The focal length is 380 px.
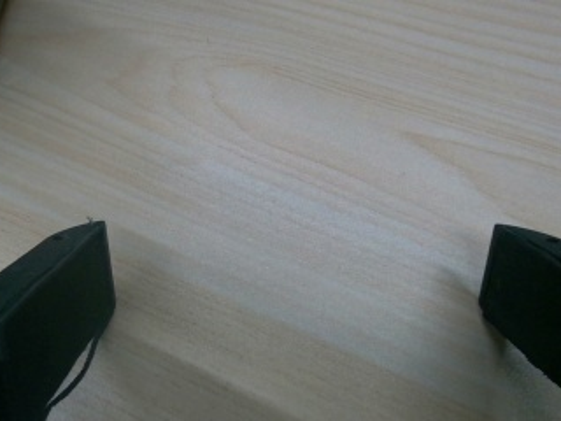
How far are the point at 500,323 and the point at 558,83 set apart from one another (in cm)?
9.8

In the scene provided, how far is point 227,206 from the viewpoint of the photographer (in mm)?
110

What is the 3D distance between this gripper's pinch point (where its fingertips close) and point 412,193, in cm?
3.8

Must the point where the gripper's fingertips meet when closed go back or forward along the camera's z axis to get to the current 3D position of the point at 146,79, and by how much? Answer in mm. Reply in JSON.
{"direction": "forward", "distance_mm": 18}

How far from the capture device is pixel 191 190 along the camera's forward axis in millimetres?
112

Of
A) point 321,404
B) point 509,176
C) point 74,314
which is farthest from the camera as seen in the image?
point 509,176

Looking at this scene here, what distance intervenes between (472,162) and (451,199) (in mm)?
16

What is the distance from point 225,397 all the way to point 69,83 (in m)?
0.115

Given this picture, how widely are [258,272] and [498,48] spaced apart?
12.2 cm

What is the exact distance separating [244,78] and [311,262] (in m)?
0.070

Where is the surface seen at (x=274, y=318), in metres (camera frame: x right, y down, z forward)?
(-0.002, 0.027, 0.096)

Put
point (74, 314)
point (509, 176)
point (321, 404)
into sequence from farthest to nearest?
point (509, 176), point (321, 404), point (74, 314)

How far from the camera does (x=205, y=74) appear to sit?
13.2 cm

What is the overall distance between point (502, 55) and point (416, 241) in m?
0.085

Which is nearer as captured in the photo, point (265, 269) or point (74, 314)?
point (74, 314)

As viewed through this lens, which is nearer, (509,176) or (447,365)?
(447,365)

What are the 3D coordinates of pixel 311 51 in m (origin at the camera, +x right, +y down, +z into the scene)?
(0.011, -0.058, 0.139)

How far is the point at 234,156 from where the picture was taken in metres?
0.117

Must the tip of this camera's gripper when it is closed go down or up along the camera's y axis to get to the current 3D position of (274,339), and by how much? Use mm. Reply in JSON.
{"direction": "down", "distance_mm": 25}

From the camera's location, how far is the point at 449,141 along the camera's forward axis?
123 millimetres

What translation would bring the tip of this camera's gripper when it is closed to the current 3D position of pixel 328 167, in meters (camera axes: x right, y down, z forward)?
(0.012, -0.020, 0.004)

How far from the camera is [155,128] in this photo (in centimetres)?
12.1

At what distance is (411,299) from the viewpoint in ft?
0.329

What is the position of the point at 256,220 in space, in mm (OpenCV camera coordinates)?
(-7, 3, 108)

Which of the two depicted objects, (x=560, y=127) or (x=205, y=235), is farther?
(x=560, y=127)

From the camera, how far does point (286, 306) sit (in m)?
0.098

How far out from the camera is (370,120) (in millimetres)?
126
